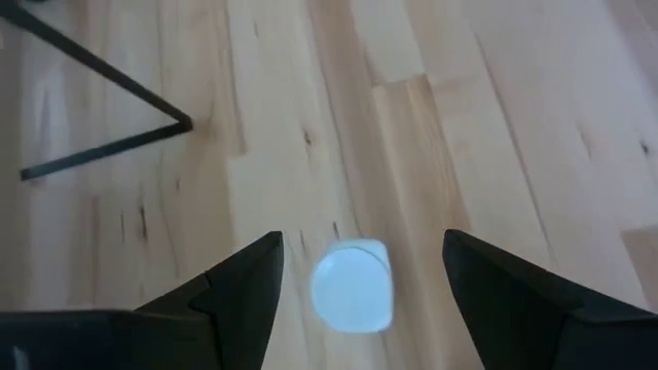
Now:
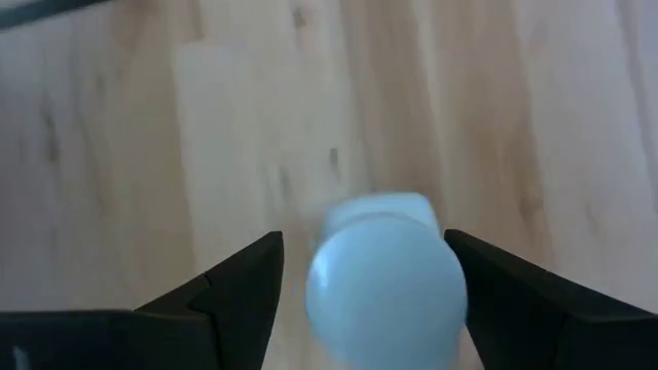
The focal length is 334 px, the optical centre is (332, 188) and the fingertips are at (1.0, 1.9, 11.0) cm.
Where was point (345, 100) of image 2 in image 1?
[340, 188]
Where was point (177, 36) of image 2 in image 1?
[228, 152]
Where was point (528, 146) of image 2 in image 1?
[462, 214]
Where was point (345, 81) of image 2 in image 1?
[339, 176]
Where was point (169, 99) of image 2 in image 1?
[224, 192]
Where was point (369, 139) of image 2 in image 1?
[357, 212]
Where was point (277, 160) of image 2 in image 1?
[297, 226]
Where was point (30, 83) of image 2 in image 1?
[129, 188]
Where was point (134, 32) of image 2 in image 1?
[201, 151]
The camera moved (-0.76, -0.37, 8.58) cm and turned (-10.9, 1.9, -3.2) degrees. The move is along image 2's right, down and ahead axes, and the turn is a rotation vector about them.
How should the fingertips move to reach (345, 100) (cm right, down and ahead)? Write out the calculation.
Same point in image 1: (340, 188)
Lens distortion: small
Corrected for the turn = (340, 188) rotated by (10.9, -1.9, 3.2) degrees = (331, 124)
Disparity in y = 124 − 100 = 24 px
Pixels from centre = 124 − 188 = -64 px
Depth = (focal length × move down − pixels from centre × move ahead) / disparity = (334 × (-0.37) − (-64) × 8.58) / 24 = (-123.58 − (-549.12)) / 24 = 425.54 / 24 = 17.7 cm
Right of the camera = (x − centre x) × depth / focal length = (345 − 332) × 17.7 / 334 = 0.7 cm
Down from the camera = (y − centre y) × depth / focal length = (100 − 188) × 17.7 / 334 = -4.7 cm
From the fingertips = (right, down, depth) − fingertips = (0.7, -4.7, 17.7) − (1.0, 1.9, 11.0) = (-0.3, -6.6, 6.7) cm
Between the fingers? no
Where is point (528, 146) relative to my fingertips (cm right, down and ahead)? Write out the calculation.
Same point in image 1: (462, 214)
Lens distortion: small
Corrected for the turn = (462, 214) rotated by (10.9, -1.9, 3.2) degrees = (450, 157)
Disparity in x = 450 − 528 = -78 px
Pixels from centre = 450 − 332 = 118 px
Depth = (focal length × move right − pixels from centre × move ahead) / disparity = (334 × (-0.76) − 118 × 8.58) / (-78) = (-253.84 − 1012.44) / (-78) = -1266.28 / (-78) = 16.2 cm
Right of the camera = (x − centre x) × depth / focal length = (528 − 332) × 16.2 / 334 = 9.5 cm
Down from the camera = (y − centre y) × depth / focal length = (146 − 188) × 16.2 / 334 = -2.0 cm
From the fingertips = (right, down, depth) − fingertips = (9.5, -2.0, 16.2) − (1.0, 1.9, 11.0) = (8.5, -3.9, 5.2) cm
Between the fingers? no
